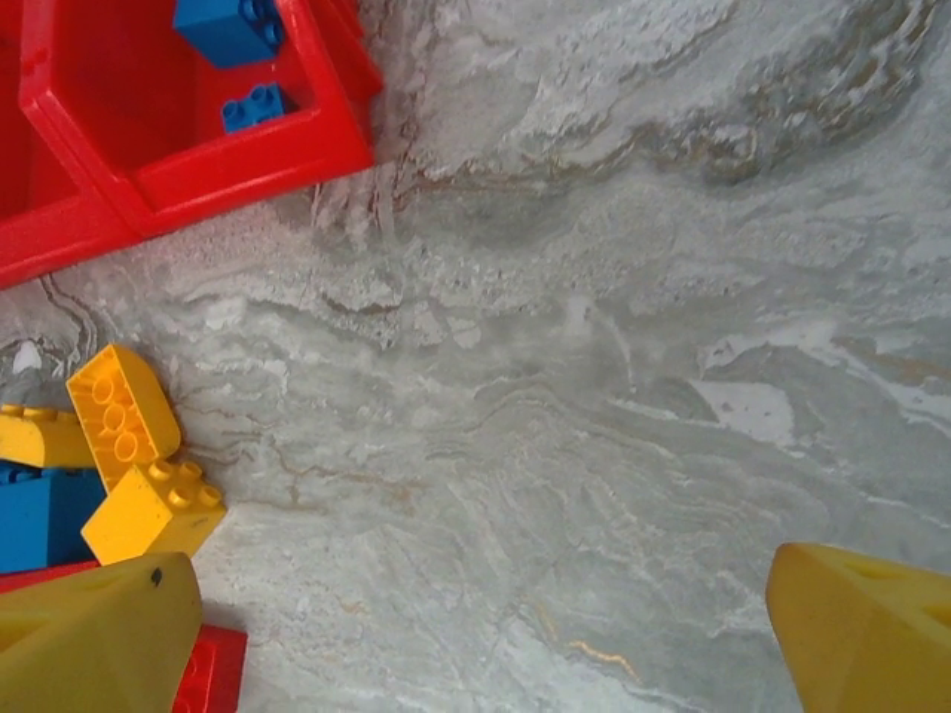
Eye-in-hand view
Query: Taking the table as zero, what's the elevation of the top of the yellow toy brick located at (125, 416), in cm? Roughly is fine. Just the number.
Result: 2
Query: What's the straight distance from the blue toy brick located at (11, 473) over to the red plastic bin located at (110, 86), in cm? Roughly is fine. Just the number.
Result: 18
